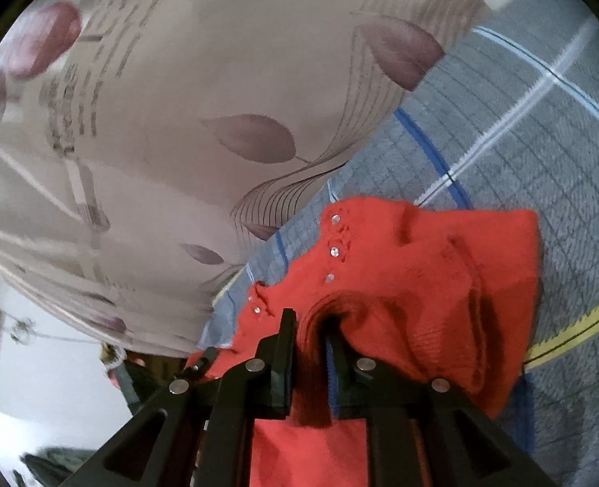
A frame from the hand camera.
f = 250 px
Query: Can you tell if the curtain at (154, 132) is more than 10cm away from the camera?
Result: Yes.
Query: Camera-to-surface at (134, 152) range?
Result: Approximately 20.2cm.
Query: With the surface at (446, 425) as zero, what's the depth of the surface at (380, 368)?
Result: Approximately 2.7cm.
Query: i need the depth for the surface at (347, 113)
Result: Approximately 19.5cm.
Query: What's the camera depth reading for the surface at (298, 233)?
Result: Approximately 28.4cm.
Query: In this picture, how far from the camera is the surface at (509, 216)?
Result: Approximately 7.2cm.
